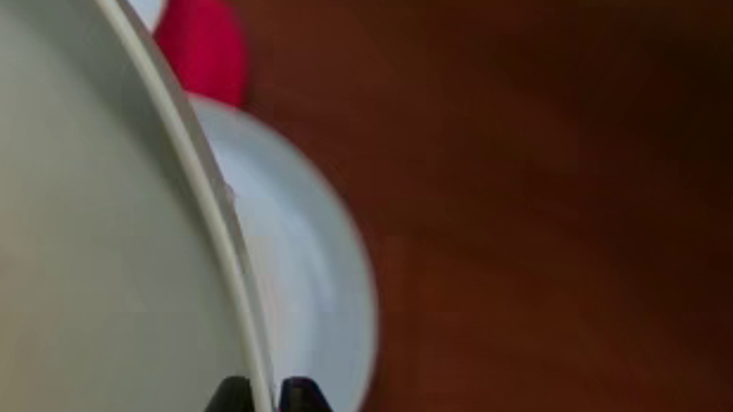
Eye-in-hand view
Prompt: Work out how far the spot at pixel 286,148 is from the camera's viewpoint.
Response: 39.8 cm

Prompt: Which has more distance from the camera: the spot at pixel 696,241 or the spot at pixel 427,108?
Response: The spot at pixel 696,241

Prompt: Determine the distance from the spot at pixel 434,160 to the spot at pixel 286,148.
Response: 11.9 cm

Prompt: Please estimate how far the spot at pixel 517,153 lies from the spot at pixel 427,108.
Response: 7.4 cm

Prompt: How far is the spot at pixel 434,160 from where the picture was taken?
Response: 48.4 cm

